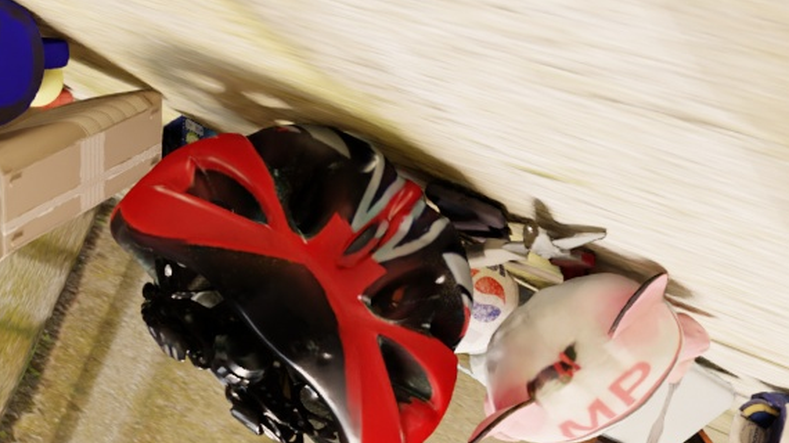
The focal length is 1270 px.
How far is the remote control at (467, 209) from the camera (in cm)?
73.6
